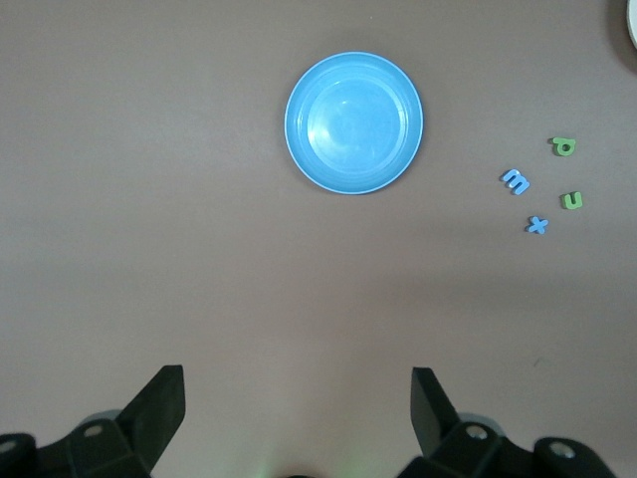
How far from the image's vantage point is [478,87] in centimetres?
55.9

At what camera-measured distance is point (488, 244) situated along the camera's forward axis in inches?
23.57

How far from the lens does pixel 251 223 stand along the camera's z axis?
614mm

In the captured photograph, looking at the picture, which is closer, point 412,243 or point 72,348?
point 412,243

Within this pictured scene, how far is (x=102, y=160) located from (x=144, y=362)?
34.8 centimetres

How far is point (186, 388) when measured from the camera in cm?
67.4

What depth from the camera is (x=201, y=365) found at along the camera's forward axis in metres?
0.66

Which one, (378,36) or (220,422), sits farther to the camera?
(220,422)

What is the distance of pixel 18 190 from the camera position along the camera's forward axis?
24.68 inches

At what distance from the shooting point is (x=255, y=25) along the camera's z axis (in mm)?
562

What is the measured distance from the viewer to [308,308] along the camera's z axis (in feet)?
2.08

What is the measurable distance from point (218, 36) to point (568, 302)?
677 mm

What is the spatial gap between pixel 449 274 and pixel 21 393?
2.571ft

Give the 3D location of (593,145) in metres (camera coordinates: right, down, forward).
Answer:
(0.402, -0.144, 0.565)

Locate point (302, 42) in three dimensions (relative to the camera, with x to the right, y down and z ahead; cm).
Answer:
(-2.9, -29.4, 56.2)

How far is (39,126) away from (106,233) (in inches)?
7.63
